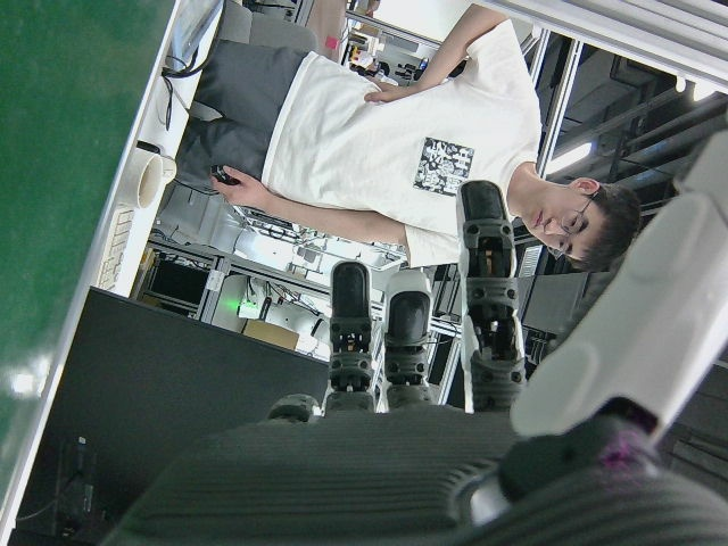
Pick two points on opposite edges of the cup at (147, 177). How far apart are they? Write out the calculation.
True span ≈ 8.6 cm
Opposite edges: (136, 207), (156, 154)
Span in pixels = √((156 - 136)² + (207 - 154)²) = 57 px
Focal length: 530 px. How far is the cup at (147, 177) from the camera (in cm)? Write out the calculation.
Depth = focal length × true span / span in pixels = 530 × 8.6 / 57 = 80.0 cm
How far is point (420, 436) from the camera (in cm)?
9.0
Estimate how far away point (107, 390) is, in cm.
56.4
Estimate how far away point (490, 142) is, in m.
1.221
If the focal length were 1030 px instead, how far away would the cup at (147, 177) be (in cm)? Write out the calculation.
Depth = focal length × true span / span in pixels = 1030 × 8.6 / 57 = 155.4 cm
